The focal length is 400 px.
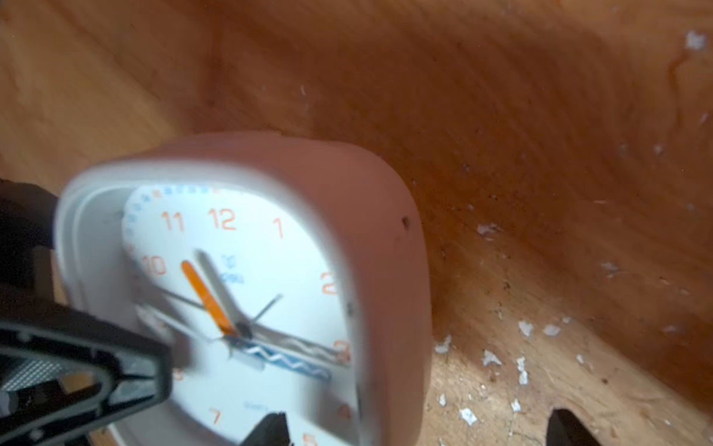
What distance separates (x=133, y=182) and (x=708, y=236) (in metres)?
0.152

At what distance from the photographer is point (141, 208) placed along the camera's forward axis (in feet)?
0.440

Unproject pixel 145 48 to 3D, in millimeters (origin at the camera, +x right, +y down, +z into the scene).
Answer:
(-125, -100, 262)

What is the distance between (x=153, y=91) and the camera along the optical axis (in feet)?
0.853

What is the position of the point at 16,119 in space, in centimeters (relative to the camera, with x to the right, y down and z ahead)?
(-30.0, -8.8, 40.8)

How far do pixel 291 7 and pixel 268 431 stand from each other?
0.530 ft

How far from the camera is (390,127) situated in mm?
153

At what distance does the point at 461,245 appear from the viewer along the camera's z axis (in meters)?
0.137

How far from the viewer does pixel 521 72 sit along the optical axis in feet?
0.393

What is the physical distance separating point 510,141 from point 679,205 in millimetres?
51

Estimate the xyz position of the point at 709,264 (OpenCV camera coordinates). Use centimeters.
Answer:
(9.4, 1.1, 9.2)

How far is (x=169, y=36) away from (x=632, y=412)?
27.7 centimetres

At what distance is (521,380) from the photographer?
127 millimetres

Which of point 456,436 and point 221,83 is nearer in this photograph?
point 456,436

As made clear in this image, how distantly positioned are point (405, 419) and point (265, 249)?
2.28 inches

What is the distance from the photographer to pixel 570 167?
112 mm

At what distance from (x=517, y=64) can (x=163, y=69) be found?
0.211 m

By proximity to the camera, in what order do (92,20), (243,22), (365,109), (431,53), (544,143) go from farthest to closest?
(92,20), (243,22), (365,109), (431,53), (544,143)

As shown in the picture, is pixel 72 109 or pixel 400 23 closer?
pixel 400 23

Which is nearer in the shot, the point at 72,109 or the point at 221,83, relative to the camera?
the point at 221,83

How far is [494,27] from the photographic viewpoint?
12.4cm

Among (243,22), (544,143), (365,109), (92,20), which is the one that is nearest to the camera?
(544,143)

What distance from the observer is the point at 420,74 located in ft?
0.470
